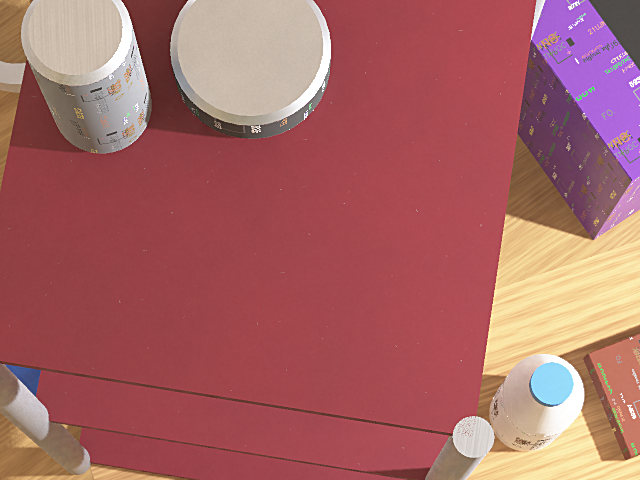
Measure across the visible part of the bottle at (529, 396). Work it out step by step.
Real span ≈ 5.6 cm
Edges: (508, 375), (563, 430)
Apparent span = √((563 − 508)² + (430 − 375)²) = 78 px
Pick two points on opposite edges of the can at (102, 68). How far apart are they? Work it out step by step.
Real span ≈ 5.2 cm
Edges: (39, 85), (140, 58)
Apparent span = √((140 − 39)² + (85 − 58)²) = 105 px
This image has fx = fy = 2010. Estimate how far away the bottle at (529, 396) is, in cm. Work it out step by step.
Depth = focal length × real span ÷ apparent span = 2010 × 5.6 ÷ 78 = 144.3 cm
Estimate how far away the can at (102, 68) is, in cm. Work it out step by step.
Depth = focal length × real span ÷ apparent span = 2010 × 5.2 ÷ 105 = 99.5 cm
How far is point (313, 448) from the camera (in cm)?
130.6
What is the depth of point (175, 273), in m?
1.069
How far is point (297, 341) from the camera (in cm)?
106.2
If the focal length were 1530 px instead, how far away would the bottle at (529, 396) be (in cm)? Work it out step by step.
Depth = focal length × real span ÷ apparent span = 1530 × 5.6 ÷ 78 = 109.8 cm
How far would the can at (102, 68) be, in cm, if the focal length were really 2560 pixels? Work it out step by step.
Depth = focal length × real span ÷ apparent span = 2560 × 5.2 ÷ 105 = 126.8 cm
